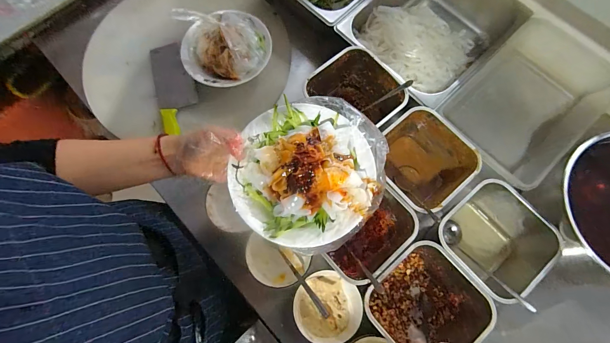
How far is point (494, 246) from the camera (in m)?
0.487
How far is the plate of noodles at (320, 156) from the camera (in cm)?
38.4
